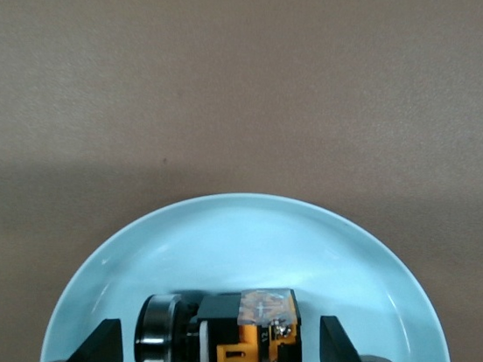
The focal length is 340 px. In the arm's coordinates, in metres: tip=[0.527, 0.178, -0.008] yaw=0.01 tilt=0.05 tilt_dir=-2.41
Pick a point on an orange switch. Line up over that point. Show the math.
Orange switch: pixel (242, 342)
Going straight down, the gripper lands at: (222, 324)
Error right in the image ≈ 0.011 m
Error up in the image ≈ 0.008 m, ignoring height (the point only appears below the landing spot because of the viewpoint)
Image right, in the arm's axes = (cos(yaw), sin(yaw)) = (cos(0.01), sin(0.01)) = (1.000, 0.010)
Image up, in the arm's axes = (-sin(yaw), cos(yaw)) = (-0.010, 1.000)
Move = error right × image right + error up × image up = 0.011 × (1.000, 0.010) + 0.008 × (-0.010, 1.000) = (0.011, 0.008) m
Target = tip + move = (0.527, 0.178) + (0.011, 0.008) = (0.538, 0.186) m
Length of the move = √(0.011² + 0.008²) = 0.014 m
Already lined up (within 0.02 m)? 0.014 < 0.02, so yes
